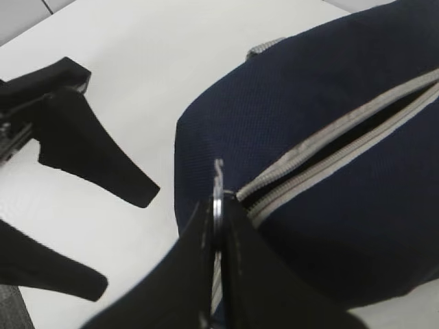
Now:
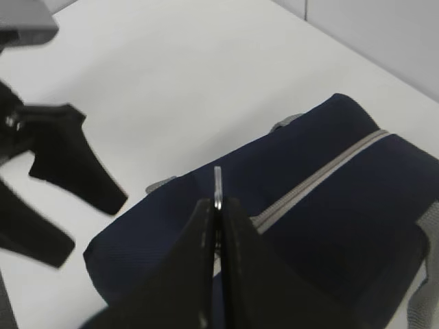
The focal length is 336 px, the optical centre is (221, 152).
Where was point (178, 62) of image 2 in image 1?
[194, 50]
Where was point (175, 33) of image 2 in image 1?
[187, 23]
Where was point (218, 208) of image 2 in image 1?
on the gripper
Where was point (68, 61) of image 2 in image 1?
[77, 57]
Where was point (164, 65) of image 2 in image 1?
[179, 55]
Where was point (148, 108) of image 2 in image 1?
[167, 97]
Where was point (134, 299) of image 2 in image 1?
on the gripper
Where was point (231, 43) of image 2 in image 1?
[248, 29]
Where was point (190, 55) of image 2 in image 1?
[206, 43]
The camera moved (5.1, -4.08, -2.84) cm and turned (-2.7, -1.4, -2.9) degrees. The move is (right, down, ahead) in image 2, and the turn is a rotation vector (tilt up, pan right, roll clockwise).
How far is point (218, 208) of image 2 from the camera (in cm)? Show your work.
In image 1: it moves with the camera, so can't triangulate
Estimated depth ~ 10.9 cm
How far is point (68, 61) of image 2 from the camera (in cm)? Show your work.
In image 1: (77, 57)
Lens distortion: small
Without the rotation = (77, 57) rotated by (2.7, 1.4, 2.9) degrees = (90, 34)
Shift in y = 34 - 61 = -27 px
Pixels from centre = 34 - 152 = -118 px
Depth = (focal length * move down - pixels from centre * move ahead) / shift = (336 * (-4.08) - (-118) * (-2.84)) / (-27) = (-1370.88 - 335.12) / (-27) = -1706 / (-27) = 63.2 cm
